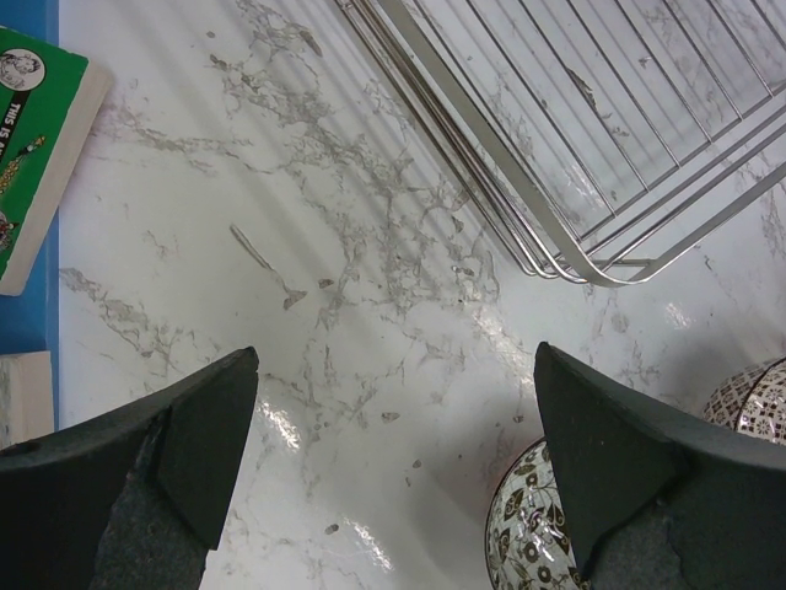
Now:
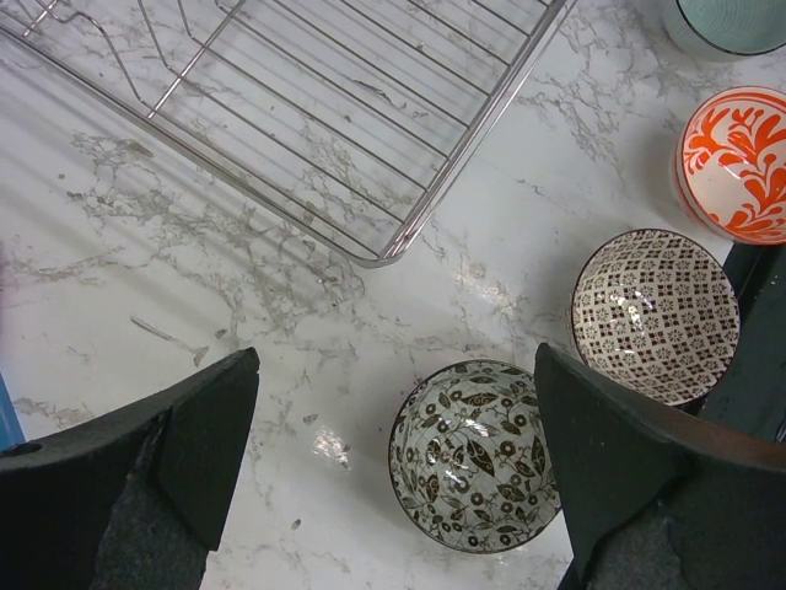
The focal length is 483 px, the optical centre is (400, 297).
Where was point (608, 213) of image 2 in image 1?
[768, 315]
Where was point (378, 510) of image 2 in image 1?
[426, 545]
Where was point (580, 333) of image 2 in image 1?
hidden
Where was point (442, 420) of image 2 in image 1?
[535, 473]
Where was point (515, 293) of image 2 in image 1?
[648, 362]
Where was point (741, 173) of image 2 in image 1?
out of view
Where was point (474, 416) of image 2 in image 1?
hidden
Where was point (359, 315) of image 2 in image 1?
[482, 322]
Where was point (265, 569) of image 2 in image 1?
[279, 568]
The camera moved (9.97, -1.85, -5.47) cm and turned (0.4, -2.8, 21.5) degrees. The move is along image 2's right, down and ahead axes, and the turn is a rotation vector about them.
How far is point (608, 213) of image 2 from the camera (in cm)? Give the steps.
In image 1: (768, 315)
Lens distortion: small
Corrected for the turn = (768, 315) rotated by (-0.4, 2.8, -21.5) degrees = (787, 173)
Disparity in x = 787 - 608 = 179 px
Pixels from centre = 787 - 400 = 387 px
Depth = (focal length * move right - pixels from centre * move ahead) / disparity = (483 * 9.97 - 387 * (-5.47)) / 179 = (4815.51 - (-2116.89)) / 179 = 6932.4 / 179 = 38.7 cm
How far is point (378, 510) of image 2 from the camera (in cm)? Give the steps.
In image 1: (426, 545)
Lens distortion: small
Corrected for the turn = (426, 545) rotated by (-0.4, 2.8, -21.5) degrees = (540, 520)
Disparity in x = 540 - 378 = 162 px
Pixels from centre = 540 - 400 = 140 px
Depth = (focal length * move right - pixels from centre * move ahead) / disparity = (483 * 9.97 - 140 * (-5.47)) / 162 = (4815.51 - (-765.8)) / 162 = 5581.31 / 162 = 34.5 cm
